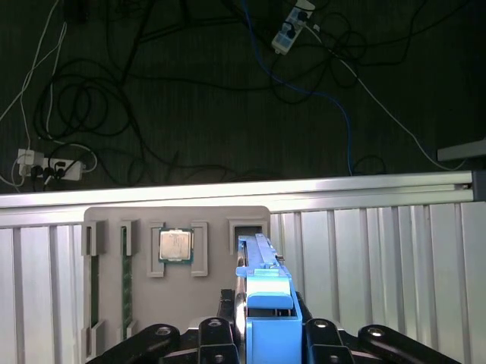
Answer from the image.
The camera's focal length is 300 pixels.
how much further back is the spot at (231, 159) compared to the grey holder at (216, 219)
33.3 inches

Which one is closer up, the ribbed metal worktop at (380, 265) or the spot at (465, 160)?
the ribbed metal worktop at (380, 265)

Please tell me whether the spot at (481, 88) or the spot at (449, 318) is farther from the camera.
the spot at (481, 88)

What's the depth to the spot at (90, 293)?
12.6 inches

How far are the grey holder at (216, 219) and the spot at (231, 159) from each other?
33.8 inches

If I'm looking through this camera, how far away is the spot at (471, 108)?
49.9 inches

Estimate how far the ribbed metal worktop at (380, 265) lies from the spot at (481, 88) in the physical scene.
53.2 inches

